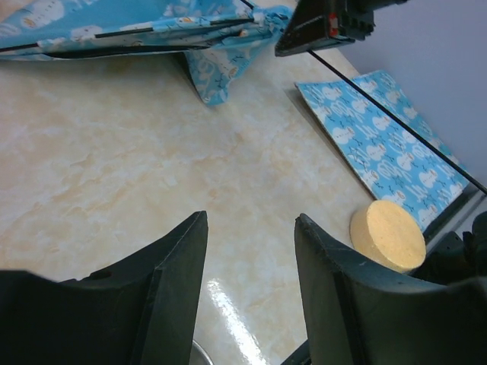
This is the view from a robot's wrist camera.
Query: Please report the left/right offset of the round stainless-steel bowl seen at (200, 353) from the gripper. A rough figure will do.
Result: 4 cm to the left
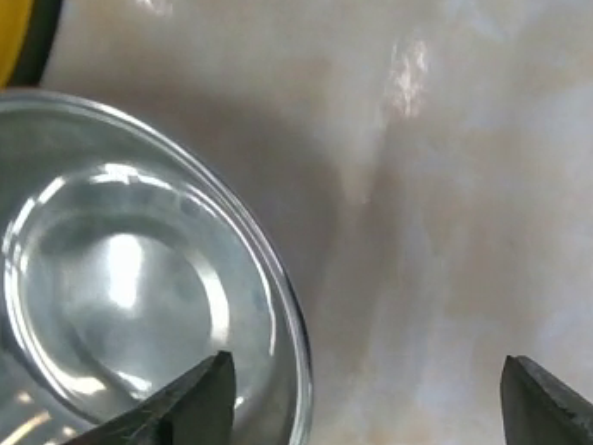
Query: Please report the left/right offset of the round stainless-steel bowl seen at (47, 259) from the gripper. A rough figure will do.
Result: 11 cm to the left
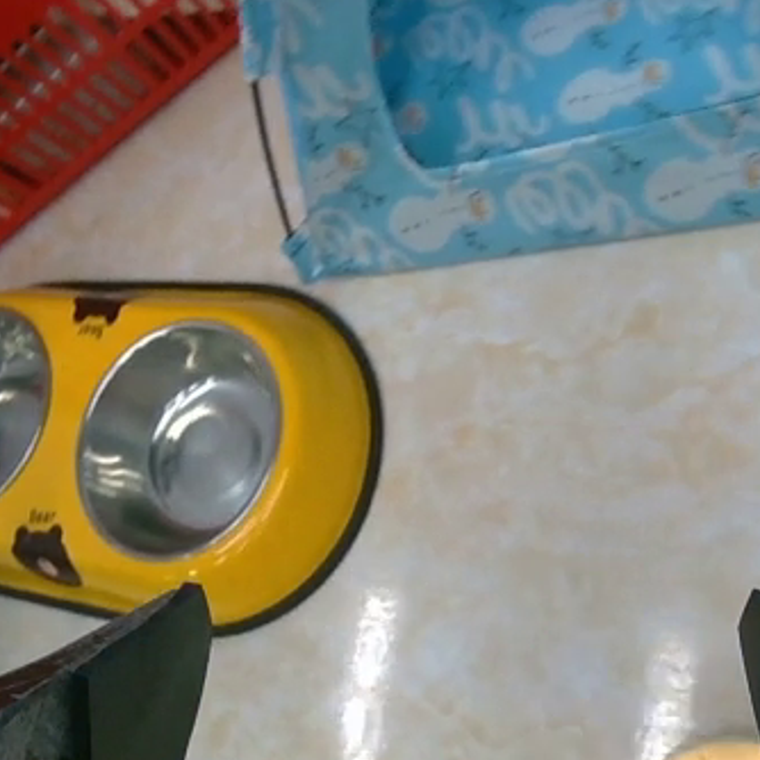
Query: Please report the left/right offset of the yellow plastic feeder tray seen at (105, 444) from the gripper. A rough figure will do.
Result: 23 cm to the left
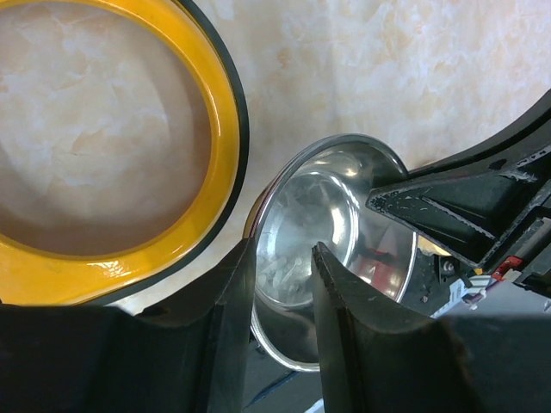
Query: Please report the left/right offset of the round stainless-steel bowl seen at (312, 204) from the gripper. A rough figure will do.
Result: 2 cm to the right
